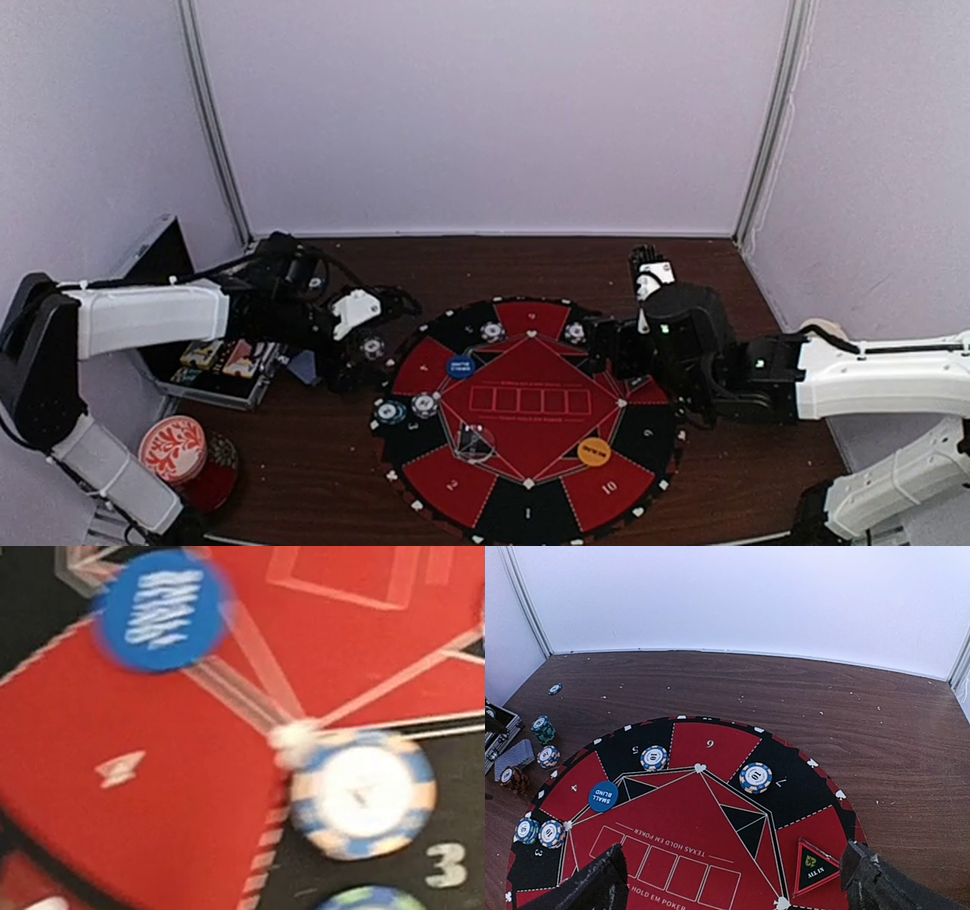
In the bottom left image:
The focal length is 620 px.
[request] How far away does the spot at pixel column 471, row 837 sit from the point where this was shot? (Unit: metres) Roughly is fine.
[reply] approximately 0.20 m
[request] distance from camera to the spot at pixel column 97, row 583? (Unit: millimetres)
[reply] approximately 230 mm
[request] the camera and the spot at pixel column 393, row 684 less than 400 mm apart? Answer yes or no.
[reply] yes
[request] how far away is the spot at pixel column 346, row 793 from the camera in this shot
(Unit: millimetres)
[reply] approximately 189 mm
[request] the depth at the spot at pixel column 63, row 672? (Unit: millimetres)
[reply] approximately 221 mm
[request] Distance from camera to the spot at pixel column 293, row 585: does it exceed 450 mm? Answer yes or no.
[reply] no
